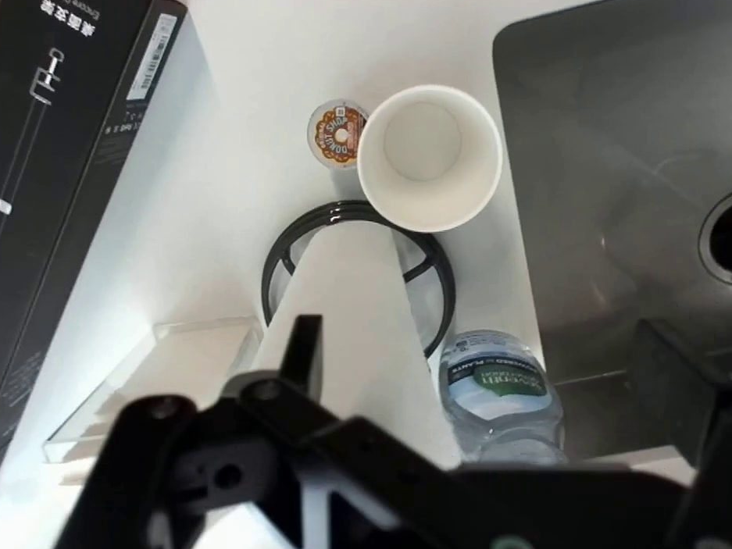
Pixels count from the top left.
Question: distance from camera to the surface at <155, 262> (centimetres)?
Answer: 50.4

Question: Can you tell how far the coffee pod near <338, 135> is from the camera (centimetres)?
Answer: 41.8

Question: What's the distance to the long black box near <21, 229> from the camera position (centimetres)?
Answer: 42.6

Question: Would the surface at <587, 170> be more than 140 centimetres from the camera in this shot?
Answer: no

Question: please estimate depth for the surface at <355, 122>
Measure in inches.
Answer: 16.4

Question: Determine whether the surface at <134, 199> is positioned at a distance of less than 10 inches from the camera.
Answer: no

